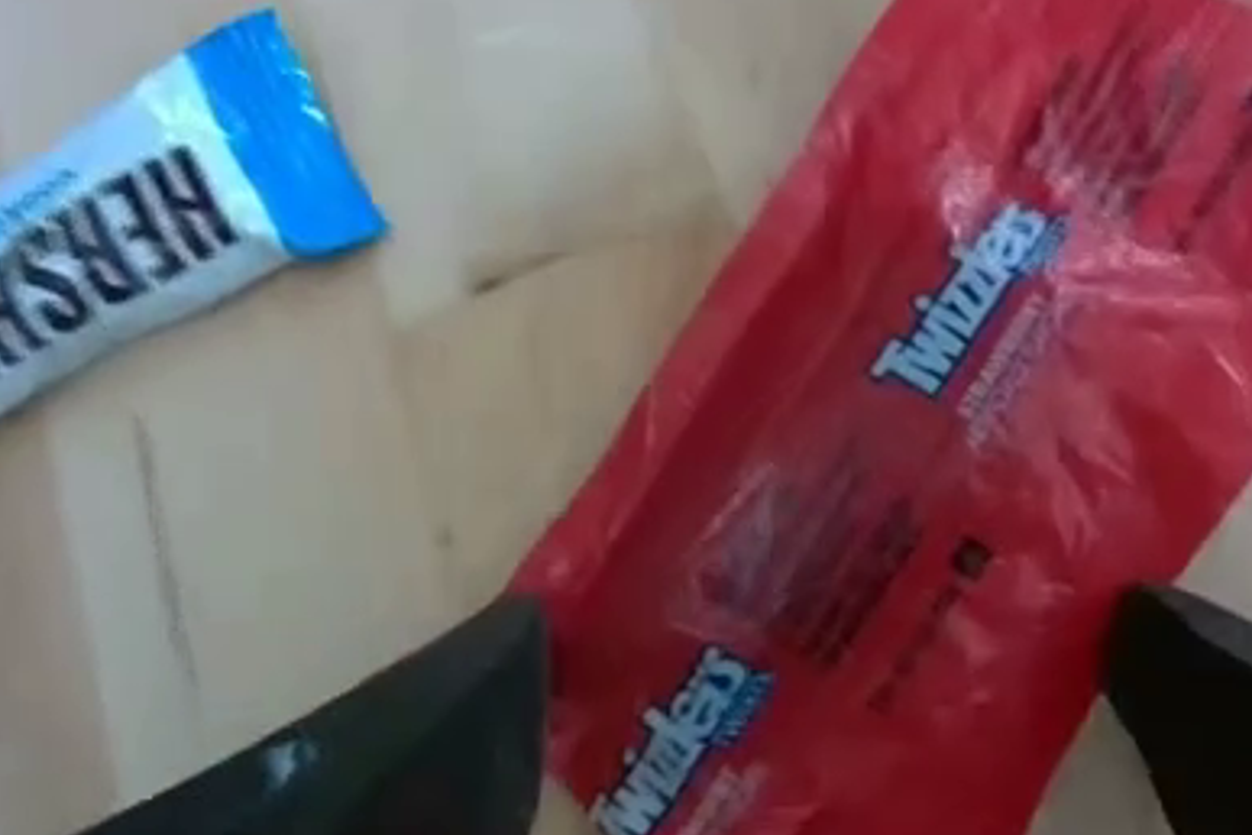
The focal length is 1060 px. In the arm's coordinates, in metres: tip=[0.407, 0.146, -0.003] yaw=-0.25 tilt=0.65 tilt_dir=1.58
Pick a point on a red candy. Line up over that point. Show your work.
Red candy: pixel (981, 448)
Where the gripper would land: (872, 649)
Error right in the picture ≈ 0.012 m
Error up in the picture ≈ 0.018 m
Picture right, in the arm's axes = (cos(yaw), sin(yaw)) = (cos(-0.25), sin(-0.25)) = (0.969, -0.247)
Picture up, in the arm's axes = (-sin(yaw), cos(yaw)) = (0.247, 0.969)
Move = error right × picture right + error up × picture up = 0.012 × (0.969, -0.247) + 0.018 × (0.247, 0.969) = (0.016, 0.014) m
Target = tip + move = (0.407, 0.146) + (0.016, 0.014) = (0.423, 0.160) m
Length of the move = √(0.016² + 0.014²) = 0.021 m
Lined up to begin with (within 0.02 m)? 0.021 ≥ 0.02, so no
